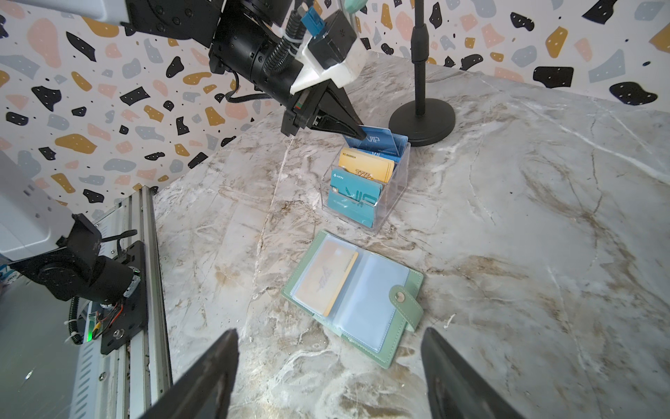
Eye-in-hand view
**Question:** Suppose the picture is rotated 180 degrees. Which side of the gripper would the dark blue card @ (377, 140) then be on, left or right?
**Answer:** left

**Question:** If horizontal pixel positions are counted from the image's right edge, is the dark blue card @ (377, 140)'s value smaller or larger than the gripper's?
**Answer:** smaller

